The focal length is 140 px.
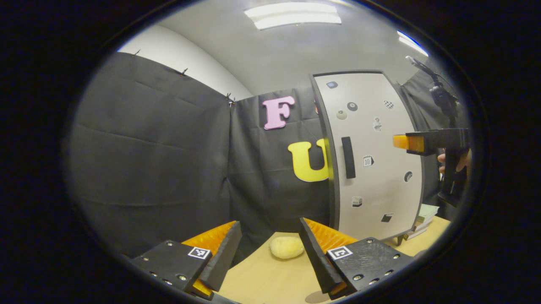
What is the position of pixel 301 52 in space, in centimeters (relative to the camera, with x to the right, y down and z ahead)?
(58.6, -204.7, 172.4)

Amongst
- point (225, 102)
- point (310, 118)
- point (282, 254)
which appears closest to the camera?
point (282, 254)

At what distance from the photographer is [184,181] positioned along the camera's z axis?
2.444ft

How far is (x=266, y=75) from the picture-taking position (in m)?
2.472

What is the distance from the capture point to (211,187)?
0.919 m

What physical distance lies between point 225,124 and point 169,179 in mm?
819

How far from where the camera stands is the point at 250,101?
1.361 meters

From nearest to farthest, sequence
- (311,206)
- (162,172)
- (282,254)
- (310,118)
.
1. (282,254)
2. (162,172)
3. (311,206)
4. (310,118)

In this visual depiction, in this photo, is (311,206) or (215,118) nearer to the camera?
(311,206)

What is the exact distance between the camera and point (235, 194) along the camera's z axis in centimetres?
107.2

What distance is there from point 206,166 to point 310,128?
88.8cm

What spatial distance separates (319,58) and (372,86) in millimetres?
2124

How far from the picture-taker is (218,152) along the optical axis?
108.9 cm

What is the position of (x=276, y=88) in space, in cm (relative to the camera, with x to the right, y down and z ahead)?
(16.9, -178.3, 293.7)

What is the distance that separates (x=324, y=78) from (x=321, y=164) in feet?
2.146

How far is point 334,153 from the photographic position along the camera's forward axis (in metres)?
0.479

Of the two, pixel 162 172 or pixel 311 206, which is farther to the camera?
pixel 311 206

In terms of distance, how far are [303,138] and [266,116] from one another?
0.436 metres

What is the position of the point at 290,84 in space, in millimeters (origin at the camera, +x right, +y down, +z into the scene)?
(483, -1807, 2725)

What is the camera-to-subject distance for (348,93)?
496 millimetres

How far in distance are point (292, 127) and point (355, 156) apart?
28.74 inches

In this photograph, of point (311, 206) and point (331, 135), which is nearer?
point (331, 135)

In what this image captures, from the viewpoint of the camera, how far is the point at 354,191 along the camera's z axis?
420 mm
